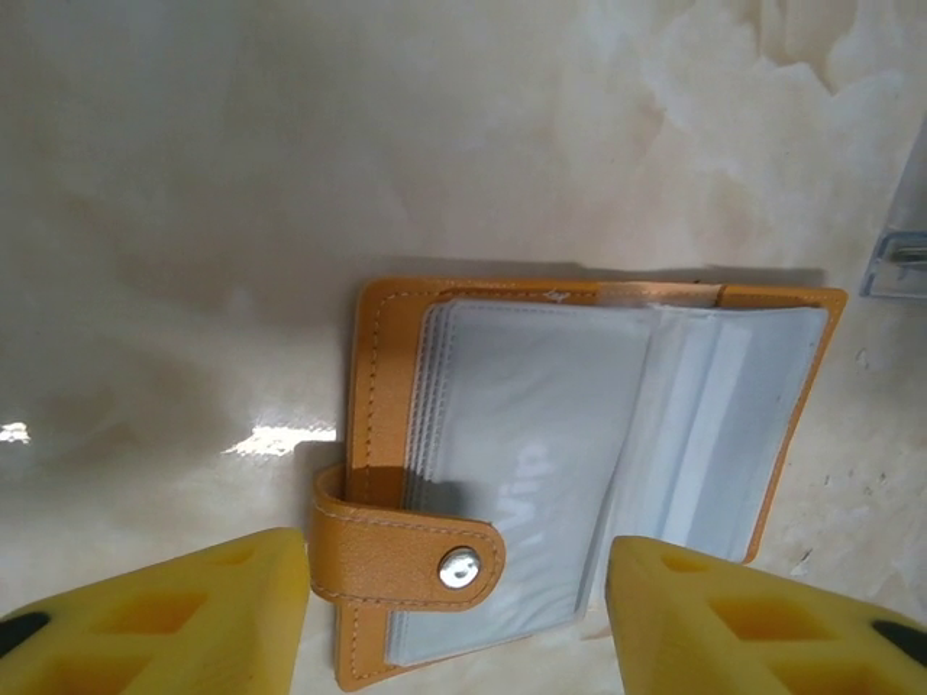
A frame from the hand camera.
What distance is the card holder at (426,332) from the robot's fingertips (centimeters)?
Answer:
4.5 centimeters
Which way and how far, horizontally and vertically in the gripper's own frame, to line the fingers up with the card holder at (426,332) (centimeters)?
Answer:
left 0.7 centimeters / up 2.5 centimeters
